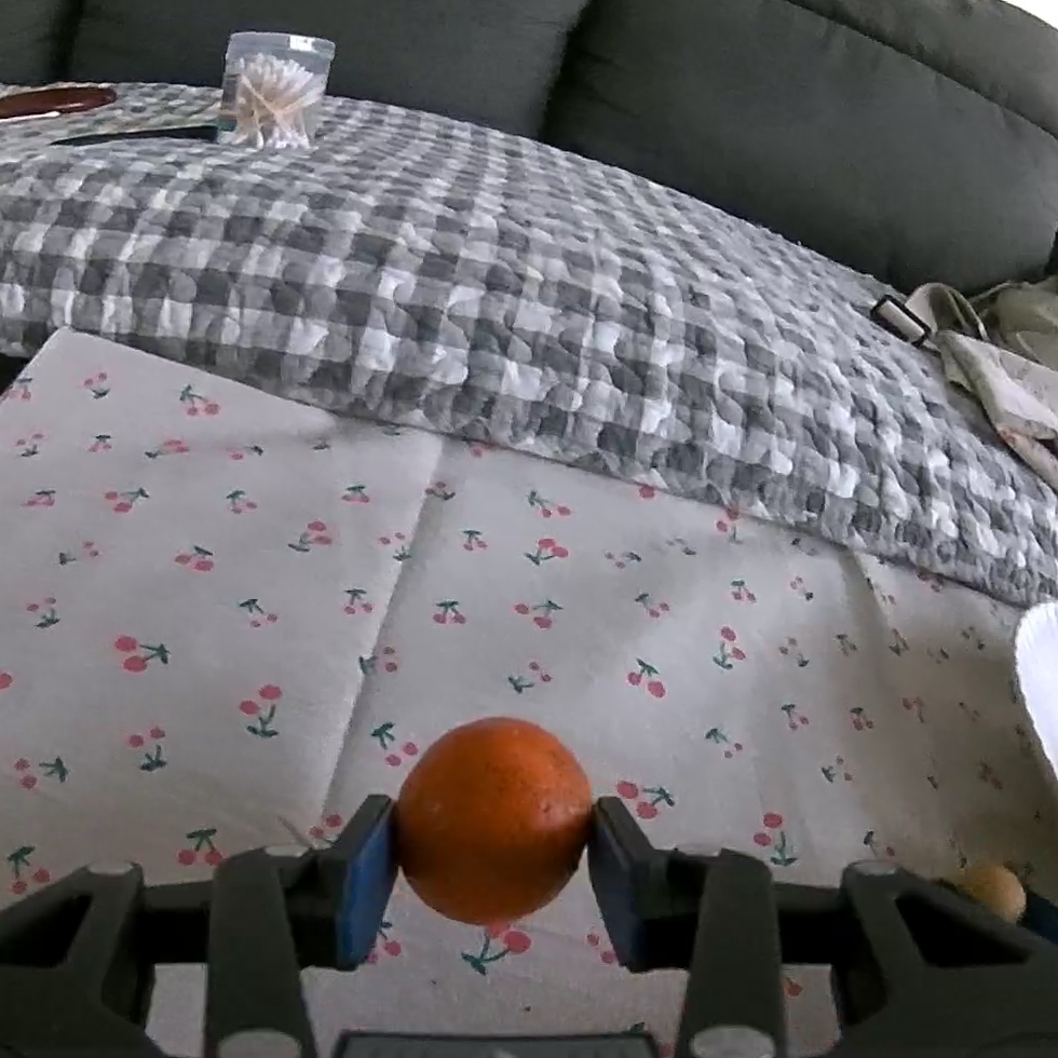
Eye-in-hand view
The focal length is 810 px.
Q: If this photo were flipped top-to-bottom, on which side would the cherry-print cloth at (178, 613) appear, right or left?
a: right b: left
A: b
Q: To put the cherry-print cloth at (178, 613) at the image centre by turning the camera, should the camera turn left or right?
a: right b: left
A: b
